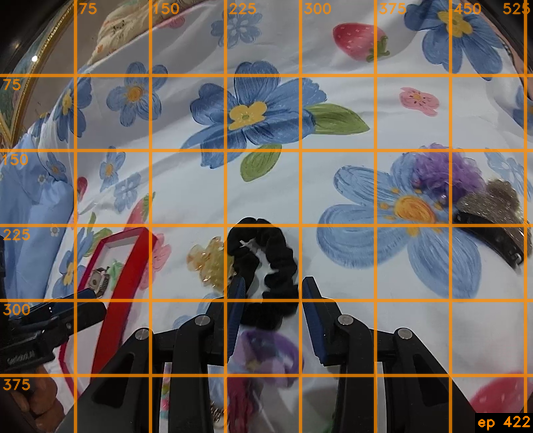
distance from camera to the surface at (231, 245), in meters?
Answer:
~0.165 m
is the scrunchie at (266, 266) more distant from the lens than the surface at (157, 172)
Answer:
No
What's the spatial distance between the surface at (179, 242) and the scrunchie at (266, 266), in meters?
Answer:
~0.119 m
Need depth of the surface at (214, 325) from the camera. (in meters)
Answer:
~0.078 m
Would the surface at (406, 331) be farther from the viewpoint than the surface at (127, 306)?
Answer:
No
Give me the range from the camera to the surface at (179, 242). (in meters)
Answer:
~0.225 m
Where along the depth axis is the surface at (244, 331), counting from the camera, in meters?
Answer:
~0.141 m
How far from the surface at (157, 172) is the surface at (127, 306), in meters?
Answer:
~0.262 m
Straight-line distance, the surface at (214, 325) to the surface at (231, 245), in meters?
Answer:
~0.092 m
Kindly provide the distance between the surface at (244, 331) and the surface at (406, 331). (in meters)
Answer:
~0.113 m
